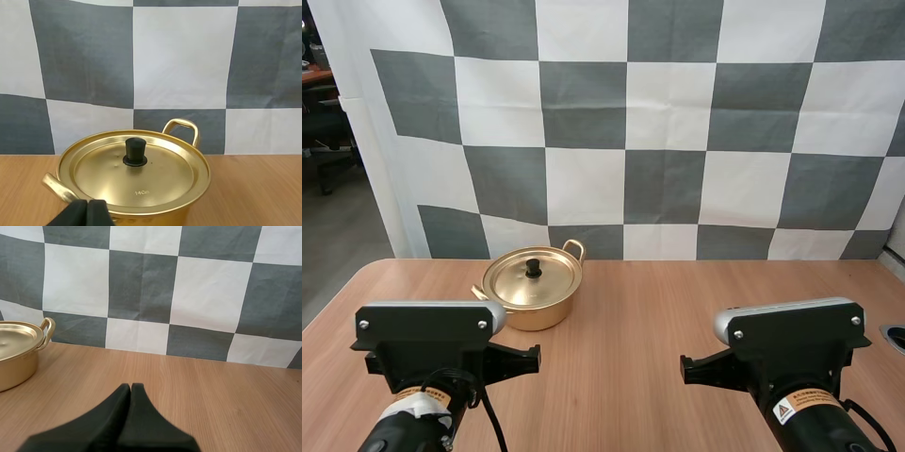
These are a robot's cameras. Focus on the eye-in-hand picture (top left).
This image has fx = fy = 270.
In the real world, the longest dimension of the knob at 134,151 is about 0.03 meters.
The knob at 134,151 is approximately 0.02 meters in width.
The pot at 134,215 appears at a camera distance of 0.24 meters.
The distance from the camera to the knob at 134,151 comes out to 0.29 meters.
